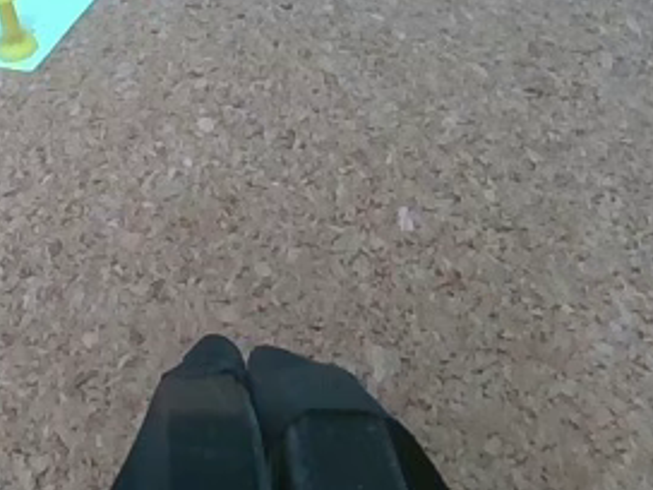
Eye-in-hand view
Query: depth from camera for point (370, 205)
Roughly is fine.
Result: 13 centimeters
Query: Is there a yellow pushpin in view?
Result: Yep
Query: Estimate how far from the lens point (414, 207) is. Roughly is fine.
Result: 13 centimeters
